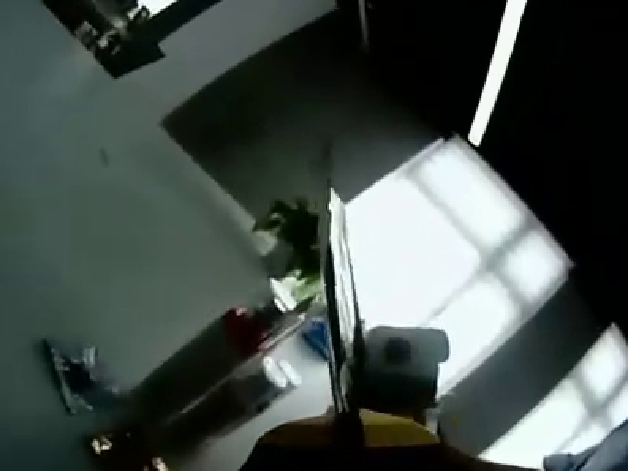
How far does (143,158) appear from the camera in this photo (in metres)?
0.722

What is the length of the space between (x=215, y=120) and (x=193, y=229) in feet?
8.909

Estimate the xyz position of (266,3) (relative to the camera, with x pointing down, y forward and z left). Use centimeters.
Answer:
(-211.4, 251.1, 48.2)

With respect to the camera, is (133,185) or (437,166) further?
(437,166)

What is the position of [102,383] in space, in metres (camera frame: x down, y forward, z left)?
(0.114, 0.212, 0.175)

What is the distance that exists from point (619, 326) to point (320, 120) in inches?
134.64

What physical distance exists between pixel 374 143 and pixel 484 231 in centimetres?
124.9

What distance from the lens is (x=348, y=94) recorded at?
3.110m

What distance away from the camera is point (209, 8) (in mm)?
2230

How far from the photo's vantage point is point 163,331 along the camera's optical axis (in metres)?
0.360

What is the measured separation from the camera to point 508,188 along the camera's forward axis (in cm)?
263.4

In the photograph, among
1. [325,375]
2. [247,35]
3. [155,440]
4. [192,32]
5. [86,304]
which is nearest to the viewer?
[155,440]

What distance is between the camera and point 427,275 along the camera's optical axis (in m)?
2.532

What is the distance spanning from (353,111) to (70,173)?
2983mm

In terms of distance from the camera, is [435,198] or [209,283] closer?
[209,283]

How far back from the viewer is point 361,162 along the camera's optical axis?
2.880 metres

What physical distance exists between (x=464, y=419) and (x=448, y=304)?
935 millimetres

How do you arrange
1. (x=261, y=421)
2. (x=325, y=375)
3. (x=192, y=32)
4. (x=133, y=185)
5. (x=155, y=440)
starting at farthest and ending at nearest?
(x=192, y=32) → (x=325, y=375) → (x=133, y=185) → (x=261, y=421) → (x=155, y=440)

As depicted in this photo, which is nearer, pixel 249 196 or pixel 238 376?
pixel 238 376

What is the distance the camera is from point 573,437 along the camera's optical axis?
176.8cm

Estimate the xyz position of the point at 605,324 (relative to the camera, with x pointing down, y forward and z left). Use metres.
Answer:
(0.741, 2.032, -2.533)

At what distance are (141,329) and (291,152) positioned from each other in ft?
9.167

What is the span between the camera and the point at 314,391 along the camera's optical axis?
2.327 feet
